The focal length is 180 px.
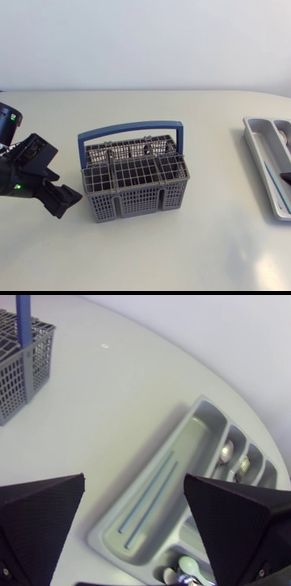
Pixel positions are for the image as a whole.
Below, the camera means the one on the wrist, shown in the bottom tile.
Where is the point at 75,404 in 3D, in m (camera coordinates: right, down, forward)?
(-0.127, -0.065, 0.313)

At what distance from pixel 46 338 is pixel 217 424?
375 mm

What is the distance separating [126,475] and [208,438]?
21.1 cm

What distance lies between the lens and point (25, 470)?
0.727ft

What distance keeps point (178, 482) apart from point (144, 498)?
0.237 feet

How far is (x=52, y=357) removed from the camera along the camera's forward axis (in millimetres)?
352

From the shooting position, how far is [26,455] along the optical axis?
23.2 centimetres

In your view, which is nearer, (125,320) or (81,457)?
(81,457)

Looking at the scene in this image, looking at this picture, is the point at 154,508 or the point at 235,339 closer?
the point at 154,508

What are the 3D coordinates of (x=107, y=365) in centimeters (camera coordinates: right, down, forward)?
(-9.0, -17.9, 40.4)

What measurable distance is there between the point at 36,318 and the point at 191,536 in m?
0.441

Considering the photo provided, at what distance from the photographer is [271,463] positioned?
37.2 centimetres

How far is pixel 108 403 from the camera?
1.130ft

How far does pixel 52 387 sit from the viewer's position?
0.312 m

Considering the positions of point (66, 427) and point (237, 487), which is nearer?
point (237, 487)

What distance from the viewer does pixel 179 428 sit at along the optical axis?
0.304 meters

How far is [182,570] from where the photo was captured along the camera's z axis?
21.2 cm

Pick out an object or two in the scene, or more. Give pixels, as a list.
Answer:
- drawer tray (186, 435)
